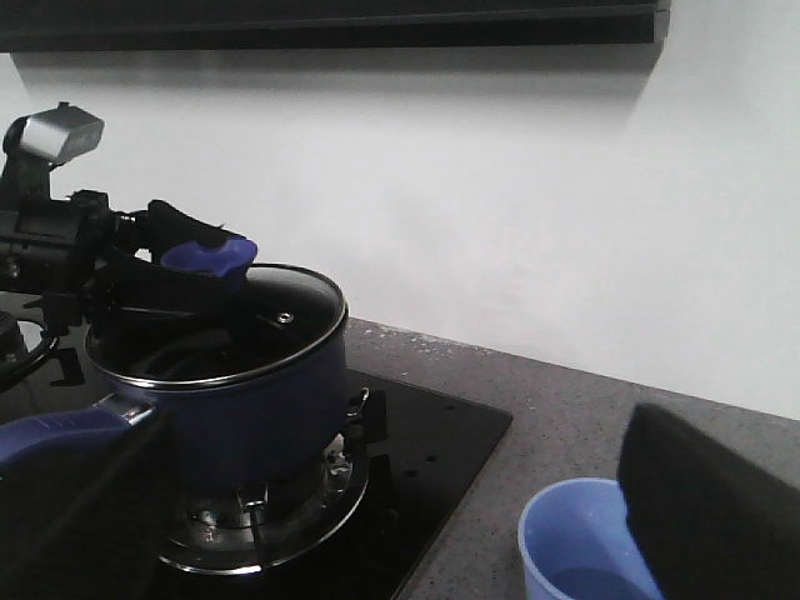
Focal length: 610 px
Question: Does dragging the pot at [248, 380] rightward take it away from the middle of the image?
Answer: No

Question: If someone viewed this photo upside down, would the handle at [88, 428] look higher than the lid at [288, 309] to them?
Answer: Yes

Question: Which of the lid at [288, 309] or the handle at [88, 428] has the larger y coordinate if y increases downward in the image?
Answer: The handle

Question: Which half, top or bottom, does the handle at [88, 428] occupy after the frame is given a three-quarter turn anticlockwise?
Answer: Top

